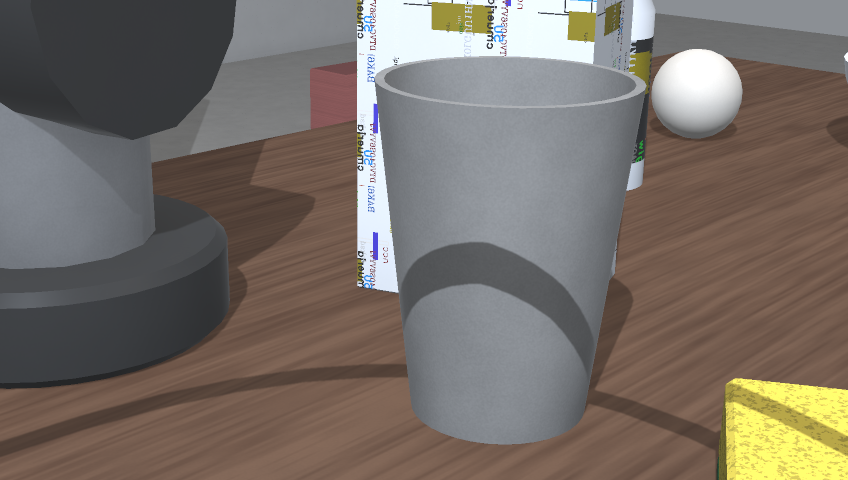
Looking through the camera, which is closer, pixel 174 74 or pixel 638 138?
pixel 174 74

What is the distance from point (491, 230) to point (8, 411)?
174mm

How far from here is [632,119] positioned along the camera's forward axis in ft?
1.154

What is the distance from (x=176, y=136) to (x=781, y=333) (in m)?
2.986

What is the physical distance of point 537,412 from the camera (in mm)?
373

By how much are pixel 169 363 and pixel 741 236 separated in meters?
0.291

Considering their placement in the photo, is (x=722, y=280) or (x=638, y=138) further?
(x=638, y=138)

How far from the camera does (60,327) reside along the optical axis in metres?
0.401

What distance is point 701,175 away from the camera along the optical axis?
2.247 ft

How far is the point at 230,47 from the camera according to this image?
14.443ft

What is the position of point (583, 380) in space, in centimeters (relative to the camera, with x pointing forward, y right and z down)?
(38.3, 5.1, 4.5)

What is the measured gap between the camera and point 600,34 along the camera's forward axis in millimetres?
443

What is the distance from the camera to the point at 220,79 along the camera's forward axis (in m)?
4.103

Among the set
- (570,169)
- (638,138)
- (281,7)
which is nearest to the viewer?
(570,169)

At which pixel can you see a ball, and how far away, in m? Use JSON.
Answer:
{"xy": [696, 93], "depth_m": 0.737}

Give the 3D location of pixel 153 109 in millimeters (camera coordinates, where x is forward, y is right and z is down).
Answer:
(415, -94, -45)

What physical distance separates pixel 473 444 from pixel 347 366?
7.2 centimetres

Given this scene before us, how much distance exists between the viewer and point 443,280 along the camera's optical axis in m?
0.359
